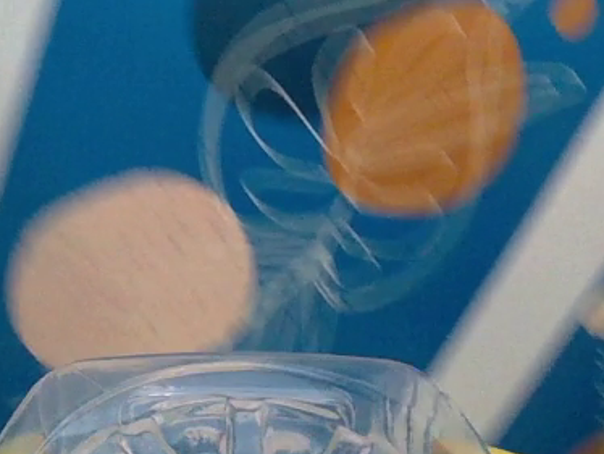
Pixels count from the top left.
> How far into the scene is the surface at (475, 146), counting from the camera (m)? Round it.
Depth: 0.50 m.
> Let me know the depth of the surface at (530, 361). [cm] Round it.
65 cm or so.
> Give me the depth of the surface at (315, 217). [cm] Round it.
Somewhere near 47 cm.
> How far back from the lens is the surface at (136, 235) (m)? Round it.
Depth: 0.42 m.
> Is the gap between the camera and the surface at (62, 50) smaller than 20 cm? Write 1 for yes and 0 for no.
0
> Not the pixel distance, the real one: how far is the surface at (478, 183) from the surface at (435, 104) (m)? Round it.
It comes to 0.09 m.
